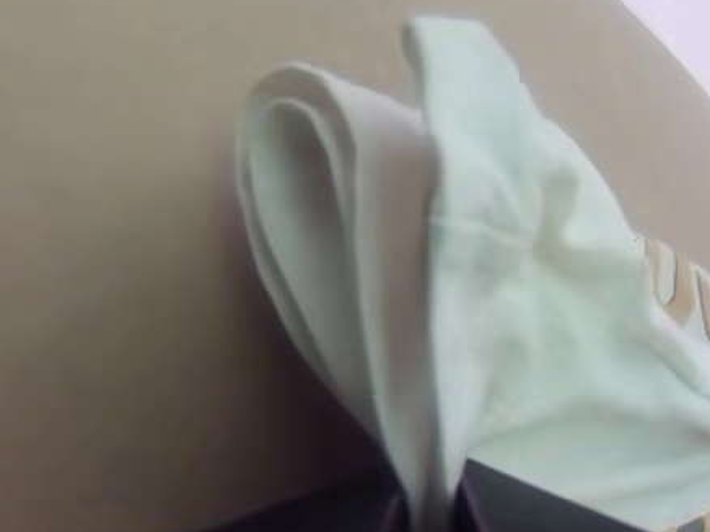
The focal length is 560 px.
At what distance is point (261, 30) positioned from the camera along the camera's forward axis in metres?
0.169

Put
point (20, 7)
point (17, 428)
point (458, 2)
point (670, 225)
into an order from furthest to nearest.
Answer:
point (670, 225)
point (458, 2)
point (20, 7)
point (17, 428)

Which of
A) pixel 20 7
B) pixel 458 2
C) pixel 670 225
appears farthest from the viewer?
pixel 670 225

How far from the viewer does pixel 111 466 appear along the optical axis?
4.53 inches

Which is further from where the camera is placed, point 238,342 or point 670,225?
point 670,225

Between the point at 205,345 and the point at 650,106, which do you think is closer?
the point at 205,345

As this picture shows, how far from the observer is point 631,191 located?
0.271 meters

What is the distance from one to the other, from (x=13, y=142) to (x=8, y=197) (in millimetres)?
15

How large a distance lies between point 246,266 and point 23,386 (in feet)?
0.215

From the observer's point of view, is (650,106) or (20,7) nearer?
(20,7)

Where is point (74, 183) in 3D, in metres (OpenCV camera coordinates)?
(-0.070, -0.022, 0.127)

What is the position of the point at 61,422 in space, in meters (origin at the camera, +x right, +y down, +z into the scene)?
(-0.068, 0.033, 0.112)

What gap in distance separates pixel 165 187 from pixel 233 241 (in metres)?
0.023

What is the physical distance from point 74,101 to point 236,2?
0.213 feet

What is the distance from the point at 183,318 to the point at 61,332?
3.1 centimetres

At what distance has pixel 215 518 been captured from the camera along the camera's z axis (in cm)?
12.4

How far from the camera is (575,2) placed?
0.299 metres

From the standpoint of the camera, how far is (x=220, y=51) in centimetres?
15.9

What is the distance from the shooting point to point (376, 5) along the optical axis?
0.201 metres

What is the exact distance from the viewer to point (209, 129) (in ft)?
0.496

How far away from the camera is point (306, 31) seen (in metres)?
0.179

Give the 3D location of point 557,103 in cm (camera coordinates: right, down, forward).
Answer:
(9.5, -8.1, 25.2)
